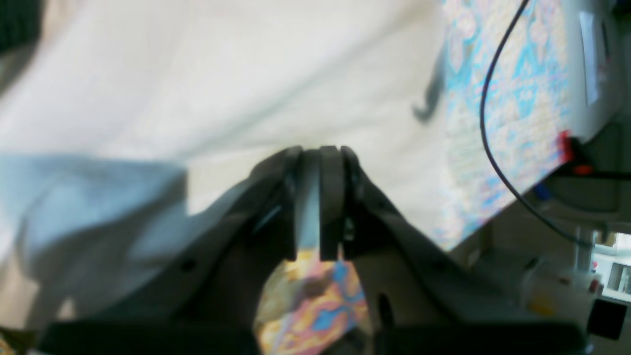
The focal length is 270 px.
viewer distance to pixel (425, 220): 9 inches.
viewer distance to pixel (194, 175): 5 inches.
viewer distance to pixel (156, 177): 5 inches.
